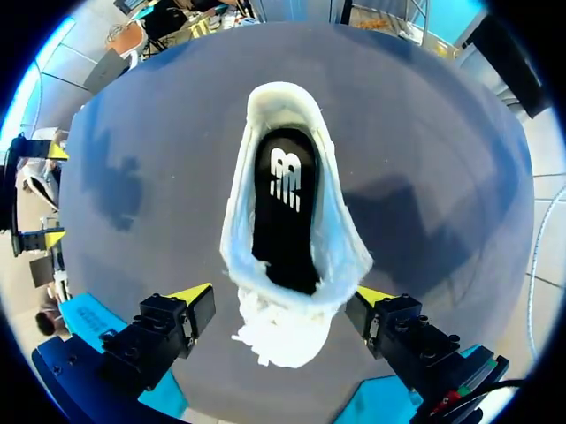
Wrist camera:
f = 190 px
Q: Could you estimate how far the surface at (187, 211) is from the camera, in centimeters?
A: 23 centimeters
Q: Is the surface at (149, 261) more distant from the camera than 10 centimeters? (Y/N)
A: Y
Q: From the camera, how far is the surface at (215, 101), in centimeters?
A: 22 centimeters
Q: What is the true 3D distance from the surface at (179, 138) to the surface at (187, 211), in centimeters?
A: 11 centimeters
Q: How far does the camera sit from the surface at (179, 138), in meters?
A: 0.23 meters
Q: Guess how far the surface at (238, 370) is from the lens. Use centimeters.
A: 24 centimeters
